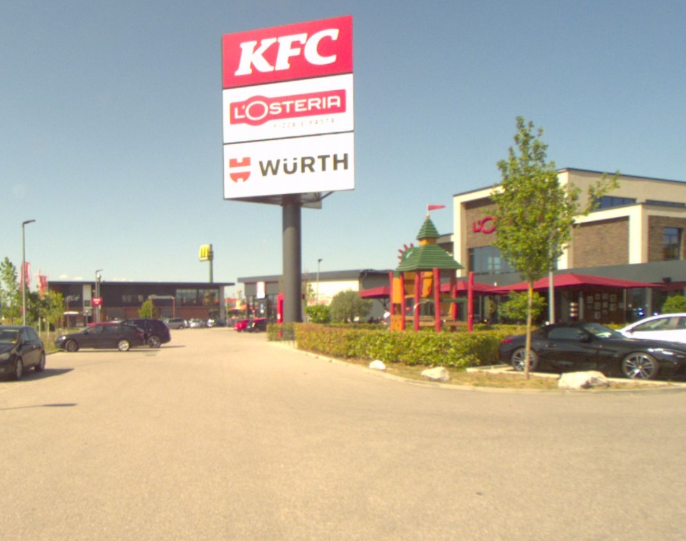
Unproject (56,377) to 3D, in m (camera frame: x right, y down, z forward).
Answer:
(-8.36, 3.06, 15.22)

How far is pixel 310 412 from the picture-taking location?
10.1m

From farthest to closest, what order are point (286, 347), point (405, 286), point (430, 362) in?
point (286, 347) > point (405, 286) > point (430, 362)

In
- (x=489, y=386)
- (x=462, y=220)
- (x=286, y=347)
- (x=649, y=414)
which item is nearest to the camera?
(x=649, y=414)

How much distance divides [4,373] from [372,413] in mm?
9579

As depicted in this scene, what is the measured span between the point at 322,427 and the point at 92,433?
3481mm

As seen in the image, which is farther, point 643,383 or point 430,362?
point 430,362

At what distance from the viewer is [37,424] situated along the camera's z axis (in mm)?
8293

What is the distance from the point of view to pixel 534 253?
13.8 metres

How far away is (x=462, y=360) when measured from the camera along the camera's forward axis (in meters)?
17.2

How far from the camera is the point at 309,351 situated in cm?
2517

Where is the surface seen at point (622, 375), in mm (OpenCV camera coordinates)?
(5775, 2401, 14485)

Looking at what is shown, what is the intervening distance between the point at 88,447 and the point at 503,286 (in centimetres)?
2671

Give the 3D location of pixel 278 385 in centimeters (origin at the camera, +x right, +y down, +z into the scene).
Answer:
(-169, 282, 1411)

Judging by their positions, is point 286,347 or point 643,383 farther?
point 286,347

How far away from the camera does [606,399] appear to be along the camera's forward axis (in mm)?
11993

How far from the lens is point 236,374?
16604 mm

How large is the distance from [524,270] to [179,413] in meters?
8.19

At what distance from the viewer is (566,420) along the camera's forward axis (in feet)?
32.7

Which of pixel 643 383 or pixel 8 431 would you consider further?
pixel 643 383

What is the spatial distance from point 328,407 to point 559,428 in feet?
11.8

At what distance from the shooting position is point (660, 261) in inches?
1351

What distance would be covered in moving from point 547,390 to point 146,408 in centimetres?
830
